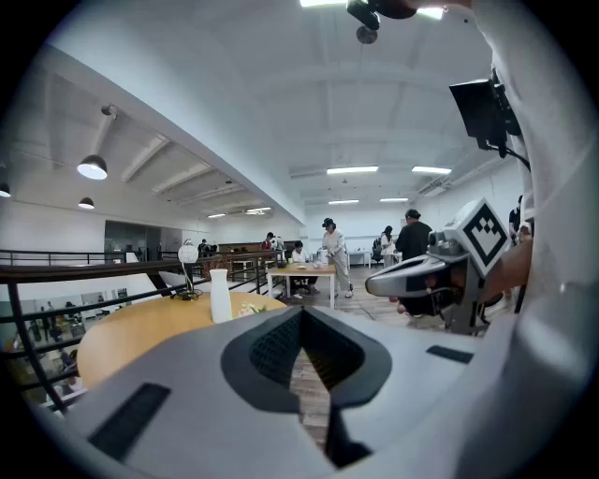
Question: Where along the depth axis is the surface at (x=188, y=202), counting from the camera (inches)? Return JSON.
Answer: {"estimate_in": 193.4}

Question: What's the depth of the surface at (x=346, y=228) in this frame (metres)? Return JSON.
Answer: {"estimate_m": 5.597}

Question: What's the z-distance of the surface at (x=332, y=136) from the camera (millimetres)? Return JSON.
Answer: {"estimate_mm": 2715}

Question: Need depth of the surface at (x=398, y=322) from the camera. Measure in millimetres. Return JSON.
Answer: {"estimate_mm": 1452}

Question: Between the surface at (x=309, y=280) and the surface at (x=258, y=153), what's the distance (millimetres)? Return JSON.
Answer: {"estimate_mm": 2724}

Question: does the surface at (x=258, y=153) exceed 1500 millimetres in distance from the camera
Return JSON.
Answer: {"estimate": true}

